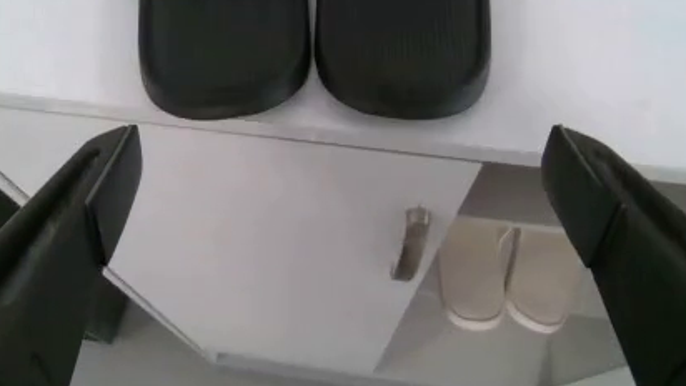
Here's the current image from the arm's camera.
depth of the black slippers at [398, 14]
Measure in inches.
11.0
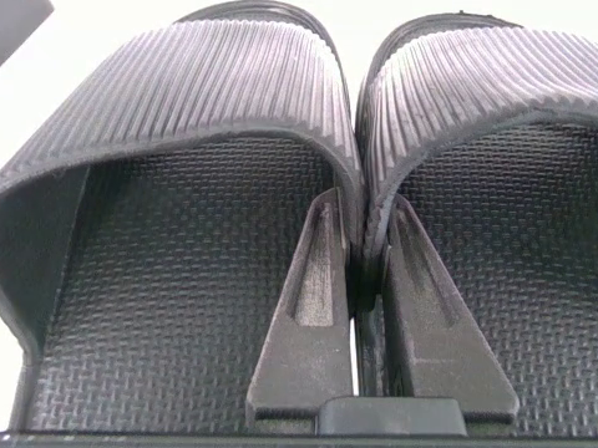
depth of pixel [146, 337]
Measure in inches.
4.6
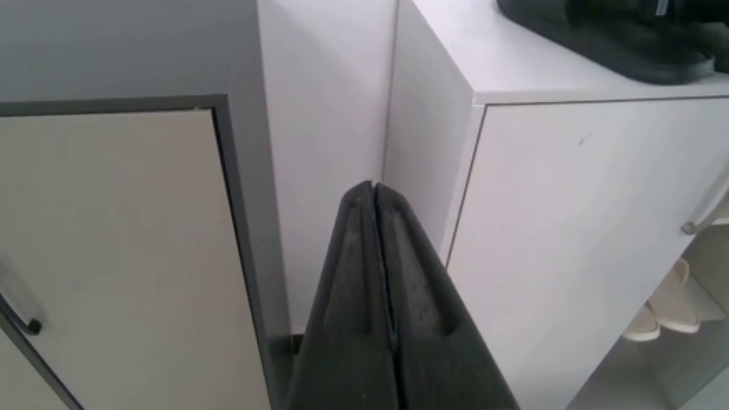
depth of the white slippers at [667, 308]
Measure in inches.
25.3
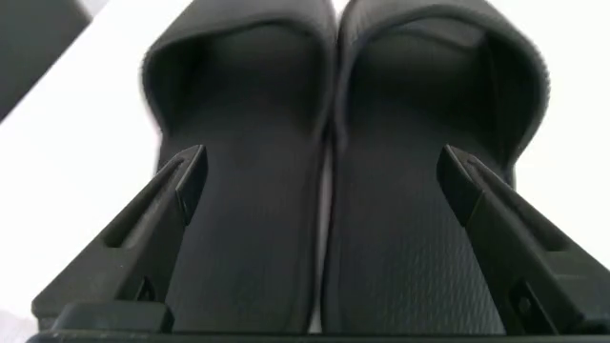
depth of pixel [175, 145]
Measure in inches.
8.2
